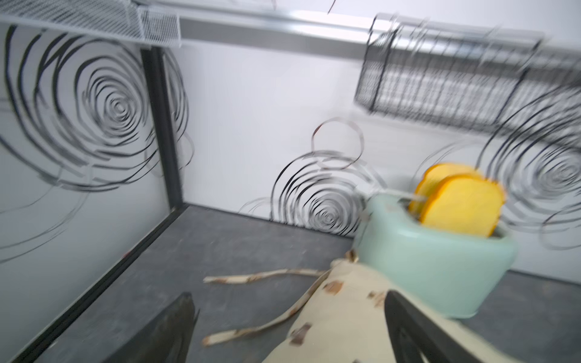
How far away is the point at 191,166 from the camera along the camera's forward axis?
0.534m

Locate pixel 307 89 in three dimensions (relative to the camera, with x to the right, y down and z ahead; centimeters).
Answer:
(3.7, -17.6, 41.9)

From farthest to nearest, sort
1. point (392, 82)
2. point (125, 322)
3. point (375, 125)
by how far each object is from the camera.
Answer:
point (375, 125), point (392, 82), point (125, 322)

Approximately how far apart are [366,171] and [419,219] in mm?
163

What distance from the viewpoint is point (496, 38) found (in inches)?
11.79

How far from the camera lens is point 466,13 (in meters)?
0.332

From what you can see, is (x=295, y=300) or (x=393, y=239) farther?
(x=295, y=300)

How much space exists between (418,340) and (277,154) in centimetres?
43.4

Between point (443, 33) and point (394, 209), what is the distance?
0.876 feet

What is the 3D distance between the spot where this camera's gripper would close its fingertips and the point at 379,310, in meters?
0.196

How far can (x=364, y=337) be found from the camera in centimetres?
20.9

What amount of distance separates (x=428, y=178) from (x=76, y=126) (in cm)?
57.1

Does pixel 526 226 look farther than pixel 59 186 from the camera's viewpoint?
Yes

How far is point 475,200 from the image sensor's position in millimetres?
304

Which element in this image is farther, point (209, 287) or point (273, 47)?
point (273, 47)

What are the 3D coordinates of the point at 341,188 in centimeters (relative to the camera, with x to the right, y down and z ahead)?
(12.4, 1.6, 48.9)

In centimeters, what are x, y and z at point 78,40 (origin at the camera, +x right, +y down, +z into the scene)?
(-30.9, -19.3, 29.6)

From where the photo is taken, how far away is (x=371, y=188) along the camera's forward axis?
1.570 feet

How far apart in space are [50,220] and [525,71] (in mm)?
760

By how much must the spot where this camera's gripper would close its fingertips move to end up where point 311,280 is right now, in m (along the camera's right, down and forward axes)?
(0.042, 0.125, 0.287)

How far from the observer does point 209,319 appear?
30.7 centimetres

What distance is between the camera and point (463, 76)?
350 millimetres

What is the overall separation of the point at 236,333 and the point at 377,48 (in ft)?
1.569

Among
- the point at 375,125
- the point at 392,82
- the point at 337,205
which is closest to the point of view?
the point at 392,82

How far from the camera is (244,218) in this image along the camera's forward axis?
1.666 ft

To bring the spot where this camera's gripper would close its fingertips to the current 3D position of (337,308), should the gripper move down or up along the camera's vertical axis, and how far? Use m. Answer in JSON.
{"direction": "down", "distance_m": 0.089}

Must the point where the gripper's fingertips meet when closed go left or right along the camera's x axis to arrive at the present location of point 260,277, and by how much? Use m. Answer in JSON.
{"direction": "left", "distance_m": 0.053}
